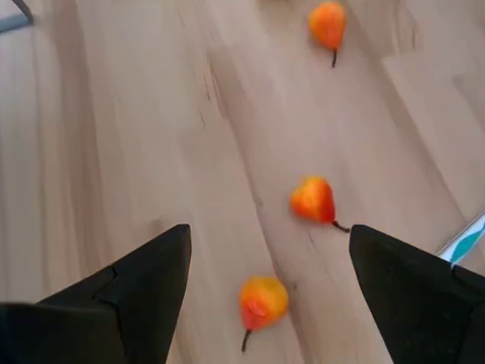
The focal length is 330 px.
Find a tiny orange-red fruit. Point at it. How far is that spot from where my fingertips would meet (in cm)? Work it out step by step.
Where the fingertips would meet: at (273, 242), depth ≈ 11.0 cm
Tiny orange-red fruit: at (264, 293), depth ≈ 20.1 cm
Forward = object depth - fingertip depth = 20.1 - 11.0 = 9.1 cm
Right of the fingertips ≈ 0.3 cm
Down from the fingertips ≈ 4.8 cm
Distance = sqrt(forward^2 + right^2 + down^2) = sqrt(9.1^2 + 0.3^2 + 4.8^2) = 10.3 cm
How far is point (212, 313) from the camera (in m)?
0.220
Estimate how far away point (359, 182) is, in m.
0.242
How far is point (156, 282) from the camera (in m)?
0.075
